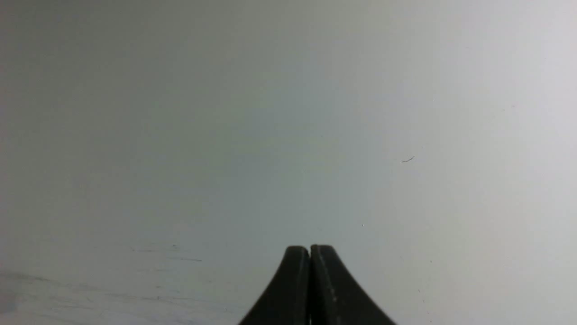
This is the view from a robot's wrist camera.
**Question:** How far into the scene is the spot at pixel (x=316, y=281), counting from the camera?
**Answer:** The depth of the spot at pixel (x=316, y=281) is 98 mm.

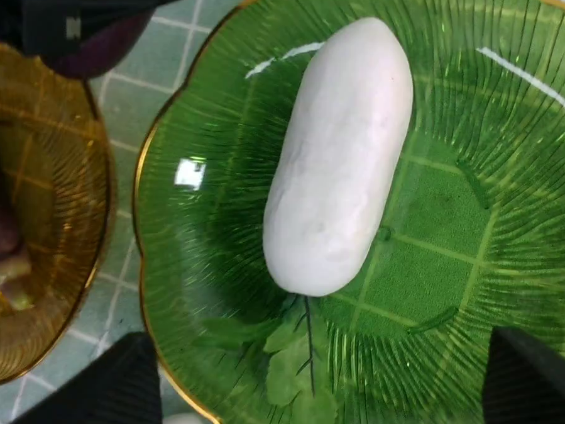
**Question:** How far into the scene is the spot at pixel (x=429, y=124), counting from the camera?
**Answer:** The depth of the spot at pixel (x=429, y=124) is 270 mm.

